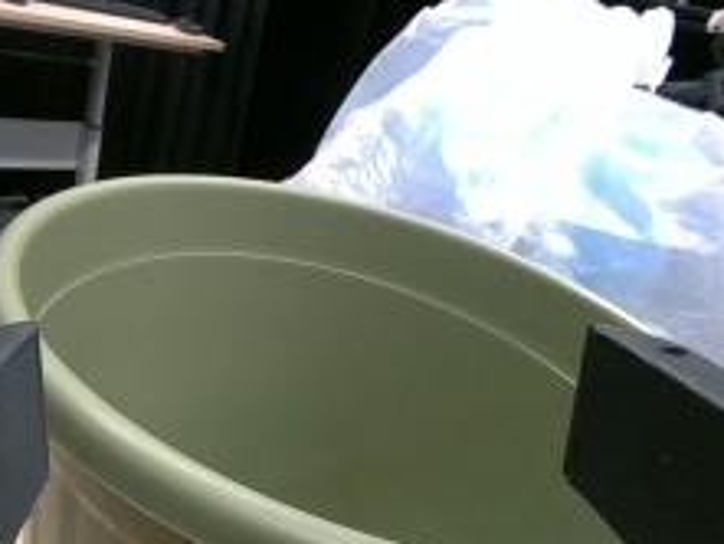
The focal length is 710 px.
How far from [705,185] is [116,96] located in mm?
2191

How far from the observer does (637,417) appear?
96 millimetres

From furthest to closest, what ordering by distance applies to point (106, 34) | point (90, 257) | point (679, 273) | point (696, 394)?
point (106, 34), point (679, 273), point (90, 257), point (696, 394)

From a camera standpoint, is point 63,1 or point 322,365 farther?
point 63,1

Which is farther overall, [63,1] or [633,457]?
[63,1]

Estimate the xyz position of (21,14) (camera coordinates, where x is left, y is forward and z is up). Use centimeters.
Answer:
(77.1, 154.2, 58.6)

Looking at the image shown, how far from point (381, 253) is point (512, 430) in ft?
0.277

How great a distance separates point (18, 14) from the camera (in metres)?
1.537

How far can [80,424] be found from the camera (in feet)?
0.409

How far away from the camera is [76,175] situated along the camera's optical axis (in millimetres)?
2158

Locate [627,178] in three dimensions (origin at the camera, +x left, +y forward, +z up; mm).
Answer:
(-120, 354, 42)

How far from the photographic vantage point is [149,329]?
0.838 feet

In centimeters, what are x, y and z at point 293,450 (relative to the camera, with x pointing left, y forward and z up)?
(2.9, 29.0, -7.4)

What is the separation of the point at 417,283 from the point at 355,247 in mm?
29

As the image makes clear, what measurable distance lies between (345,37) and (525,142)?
4.712ft

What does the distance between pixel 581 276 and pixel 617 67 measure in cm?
13.4

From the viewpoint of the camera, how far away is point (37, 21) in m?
1.572

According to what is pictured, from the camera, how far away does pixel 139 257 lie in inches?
9.86

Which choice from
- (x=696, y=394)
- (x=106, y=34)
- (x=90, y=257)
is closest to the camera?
(x=696, y=394)

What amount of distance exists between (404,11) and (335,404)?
156.6 centimetres

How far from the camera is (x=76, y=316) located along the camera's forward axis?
0.737ft

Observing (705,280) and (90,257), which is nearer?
(90,257)

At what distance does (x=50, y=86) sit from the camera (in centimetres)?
207.8
